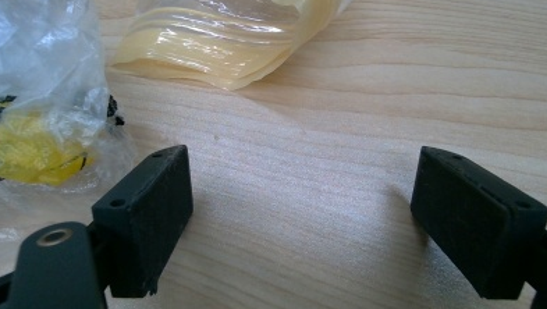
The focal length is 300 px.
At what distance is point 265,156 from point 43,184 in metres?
0.067

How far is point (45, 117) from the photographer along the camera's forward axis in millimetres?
78

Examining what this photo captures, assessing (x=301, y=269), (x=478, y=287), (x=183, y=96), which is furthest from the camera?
(x=183, y=96)

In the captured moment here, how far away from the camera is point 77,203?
4.12 inches

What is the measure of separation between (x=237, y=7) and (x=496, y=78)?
4.62 inches

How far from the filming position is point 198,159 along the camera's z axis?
112 millimetres

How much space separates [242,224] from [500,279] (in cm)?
7.0

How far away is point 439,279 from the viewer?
93 millimetres

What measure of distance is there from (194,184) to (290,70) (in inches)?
2.52

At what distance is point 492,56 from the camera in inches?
5.36

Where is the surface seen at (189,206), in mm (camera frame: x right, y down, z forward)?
(-28, 17, 101)

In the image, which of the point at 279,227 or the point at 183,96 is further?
the point at 183,96

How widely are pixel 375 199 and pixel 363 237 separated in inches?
0.55

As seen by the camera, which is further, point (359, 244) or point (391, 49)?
point (391, 49)

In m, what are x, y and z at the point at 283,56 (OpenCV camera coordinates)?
(0.004, -0.037, 0.115)

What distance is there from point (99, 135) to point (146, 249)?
0.039 m

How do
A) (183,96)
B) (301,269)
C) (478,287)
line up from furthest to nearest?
(183,96)
(301,269)
(478,287)

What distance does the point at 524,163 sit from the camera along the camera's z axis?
4.38 inches

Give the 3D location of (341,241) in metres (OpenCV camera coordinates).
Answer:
(0.022, 0.028, 0.098)

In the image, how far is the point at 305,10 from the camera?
0.096 m

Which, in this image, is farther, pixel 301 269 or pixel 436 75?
pixel 436 75

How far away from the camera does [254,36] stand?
0.429 ft

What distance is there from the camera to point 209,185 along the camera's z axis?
0.352 ft
